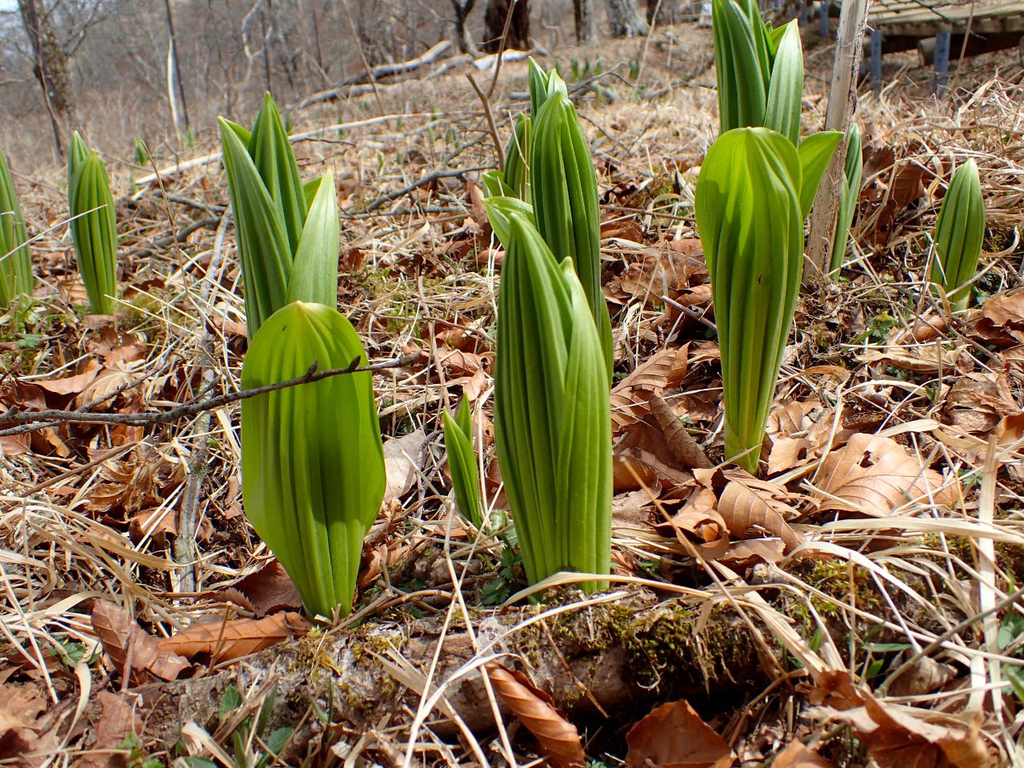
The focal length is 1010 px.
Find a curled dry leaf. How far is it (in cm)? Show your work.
Pixel: (234, 636)
Endpoints: (161, 648), (310, 625)
Size in the image = √((310 - 161)² + (648 - 625)²) = 151 px
Physical size ≈ 8.1 cm
Distance = focal length · physical size / size in the image = 1010 · 8.1 / 151 = 54.2 cm
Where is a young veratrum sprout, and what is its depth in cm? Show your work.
Pixel: (550, 412)
Endpoints: (531, 224), (587, 587)
Size in the image = √((587 - 531)² + (587 - 224)²) = 367 px
Physical size ≈ 17.1 cm
Distance = focal length · physical size / size in the image = 1010 · 17.1 / 367 = 47.1 cm
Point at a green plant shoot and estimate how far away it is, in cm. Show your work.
Pixel: (313, 452)
Endpoints: (297, 301), (325, 614)
Size in the image = √((325 - 297)² + (614 - 301)²) = 314 px
Physical size ≈ 15.7 cm
Distance = focal length · physical size / size in the image = 1010 · 15.7 / 314 = 50.5 cm
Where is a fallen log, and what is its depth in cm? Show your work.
Pixel: (525, 639)
Endpoints: (141, 695), (775, 644)
Size in the image = √((775 - 141)² + (695 - 644)²) = 636 px
Physical size ≈ 32.1 cm
Distance = focal length · physical size / size in the image = 1010 · 32.1 / 636 = 51.0 cm
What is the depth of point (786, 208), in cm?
51.7
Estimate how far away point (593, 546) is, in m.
0.504
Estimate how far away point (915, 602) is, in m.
0.511
